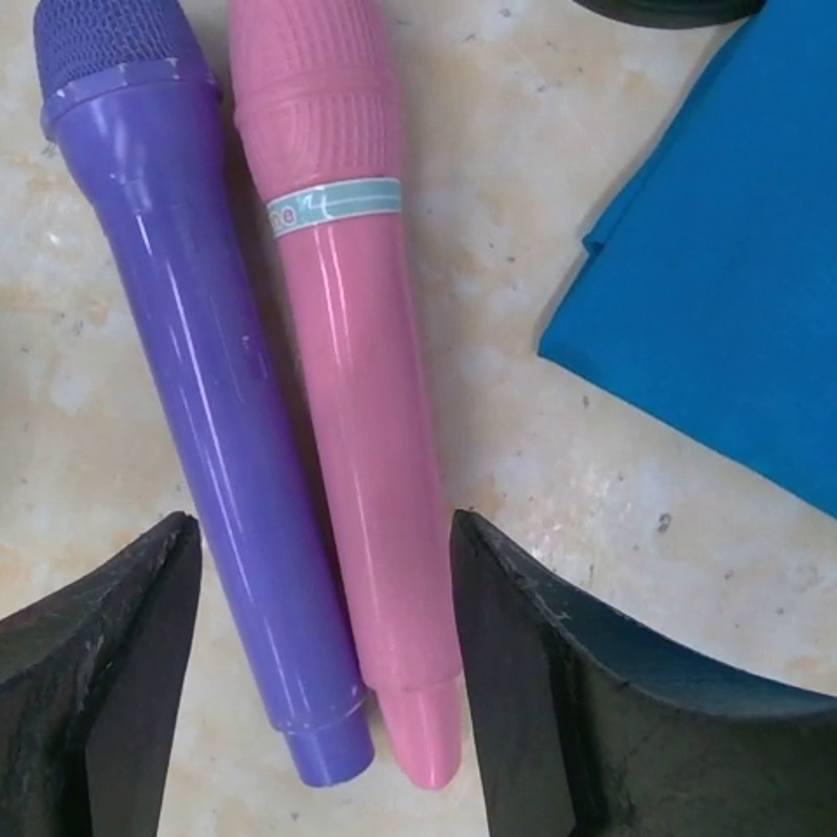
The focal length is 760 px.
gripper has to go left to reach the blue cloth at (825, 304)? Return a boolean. false
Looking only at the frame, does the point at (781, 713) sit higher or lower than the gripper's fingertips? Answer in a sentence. In the frame, the point at (781, 713) appears lower than the gripper's fingertips.
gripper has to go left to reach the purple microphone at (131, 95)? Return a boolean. true
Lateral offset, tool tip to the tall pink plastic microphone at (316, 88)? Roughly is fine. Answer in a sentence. Taken left-right from the claw, the tall pink plastic microphone at (316, 88) is located 3 mm left.
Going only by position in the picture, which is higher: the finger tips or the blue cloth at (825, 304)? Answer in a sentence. The blue cloth at (825, 304) is higher in the picture.
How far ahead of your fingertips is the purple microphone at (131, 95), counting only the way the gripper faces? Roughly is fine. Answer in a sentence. Only counting the approach direction, the purple microphone at (131, 95) is forward of the fingertip plane by 102 mm.
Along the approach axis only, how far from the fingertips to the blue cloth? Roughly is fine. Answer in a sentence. Only counting the approach direction, the blue cloth is forward of the fingertip plane by 74 mm.
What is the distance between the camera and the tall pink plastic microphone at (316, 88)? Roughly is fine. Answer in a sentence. Relative to the camera, the tall pink plastic microphone at (316, 88) sits at a depth of 185 mm.
